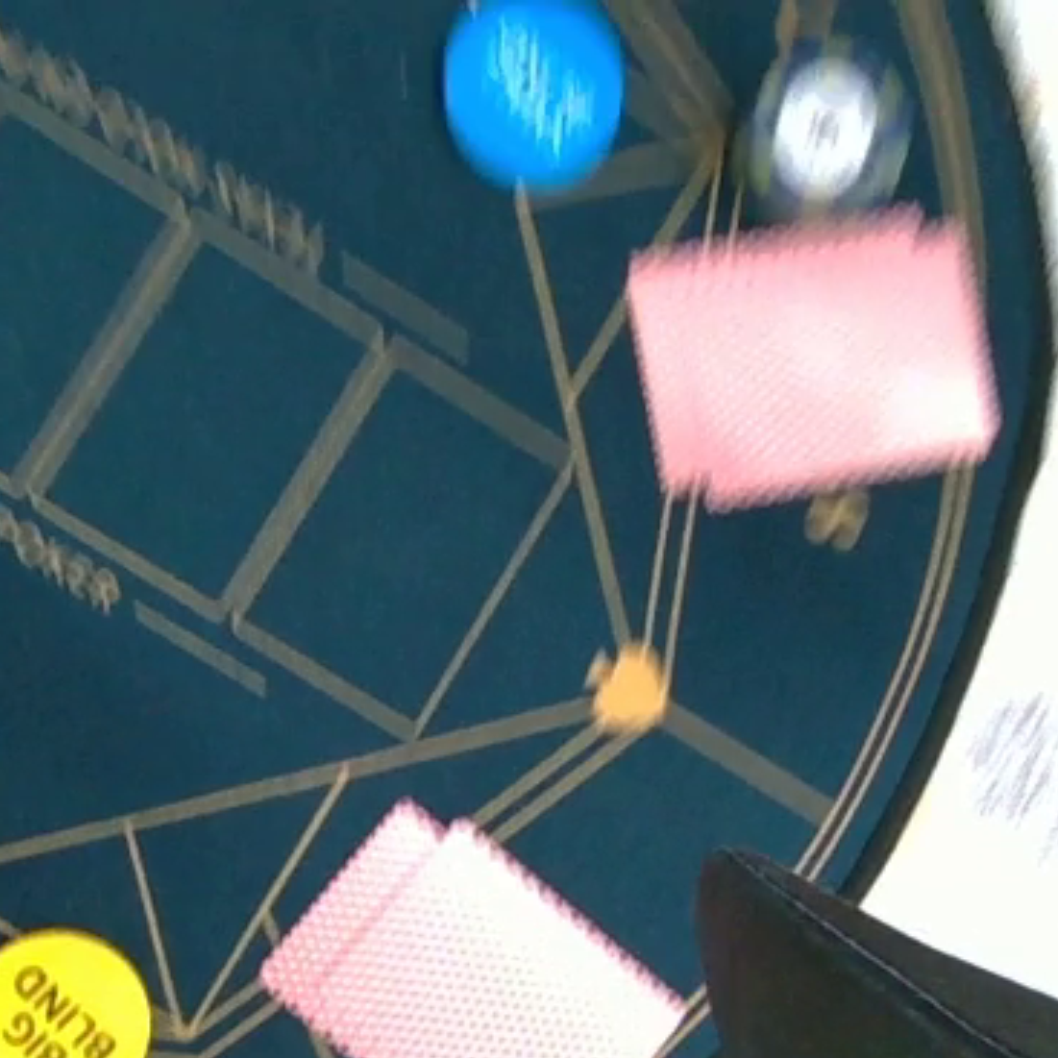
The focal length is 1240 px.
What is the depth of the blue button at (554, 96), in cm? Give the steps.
True size ~ 4.9 cm
Endpoints: (445, 96), (621, 96)
Size in pixels = 621 - 445 = 176 px
Depth = focal length * true size / size in pixels = 1240 * 4.9 / 176 = 34.5 cm
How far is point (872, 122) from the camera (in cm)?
33.1
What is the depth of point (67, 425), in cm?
33.2
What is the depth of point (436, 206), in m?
0.342
